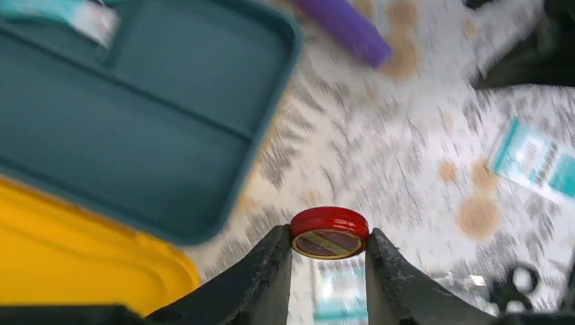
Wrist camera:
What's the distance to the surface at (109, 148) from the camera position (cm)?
28.5 centimeters
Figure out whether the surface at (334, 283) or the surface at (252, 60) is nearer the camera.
The surface at (252, 60)
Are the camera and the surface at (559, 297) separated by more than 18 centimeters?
Yes
